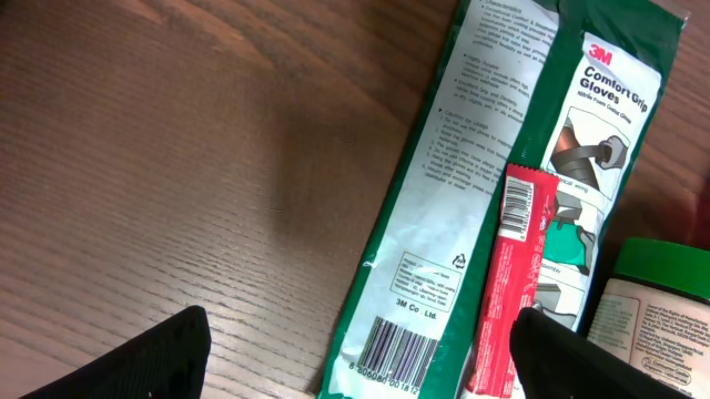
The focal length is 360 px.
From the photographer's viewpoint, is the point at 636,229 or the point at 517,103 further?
the point at 636,229

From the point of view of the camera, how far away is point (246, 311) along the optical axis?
0.193 m

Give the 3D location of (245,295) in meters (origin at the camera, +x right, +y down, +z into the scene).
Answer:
(-0.060, 0.051, 0.193)

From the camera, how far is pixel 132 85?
184 millimetres

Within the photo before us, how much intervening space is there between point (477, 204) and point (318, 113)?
3.89 inches

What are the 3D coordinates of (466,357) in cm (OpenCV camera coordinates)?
(5.8, 8.4, 19.1)

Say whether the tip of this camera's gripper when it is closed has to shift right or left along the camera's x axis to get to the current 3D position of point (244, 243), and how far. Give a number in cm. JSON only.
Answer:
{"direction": "left", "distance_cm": 6.0}

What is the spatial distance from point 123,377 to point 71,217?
0.159 m

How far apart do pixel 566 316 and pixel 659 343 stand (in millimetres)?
43

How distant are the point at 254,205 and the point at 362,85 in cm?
8.8

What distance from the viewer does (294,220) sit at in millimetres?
196

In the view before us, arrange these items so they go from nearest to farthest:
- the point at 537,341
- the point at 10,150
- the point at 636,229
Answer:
1. the point at 537,341
2. the point at 10,150
3. the point at 636,229

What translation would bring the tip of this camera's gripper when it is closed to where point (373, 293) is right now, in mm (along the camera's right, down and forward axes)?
(9, 16, 99)

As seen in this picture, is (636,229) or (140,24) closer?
(140,24)

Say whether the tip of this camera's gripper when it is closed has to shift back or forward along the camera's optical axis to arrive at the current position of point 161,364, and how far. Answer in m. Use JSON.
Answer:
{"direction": "back", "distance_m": 0.021}

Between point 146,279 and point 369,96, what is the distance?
0.154 metres

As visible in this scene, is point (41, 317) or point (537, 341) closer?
point (537, 341)

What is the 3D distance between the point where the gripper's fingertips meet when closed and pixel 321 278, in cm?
10.5

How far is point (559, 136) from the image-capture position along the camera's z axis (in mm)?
201

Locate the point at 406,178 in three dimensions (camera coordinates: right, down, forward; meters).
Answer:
(0.026, -0.011, 0.194)

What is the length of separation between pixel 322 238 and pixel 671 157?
22.6 centimetres

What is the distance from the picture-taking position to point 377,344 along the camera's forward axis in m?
0.191

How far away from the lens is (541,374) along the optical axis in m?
0.081

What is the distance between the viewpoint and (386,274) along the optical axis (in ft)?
0.637

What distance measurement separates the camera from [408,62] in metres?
0.204

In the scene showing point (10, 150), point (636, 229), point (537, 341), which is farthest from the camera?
point (636, 229)

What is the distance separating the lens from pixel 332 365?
0.623 ft
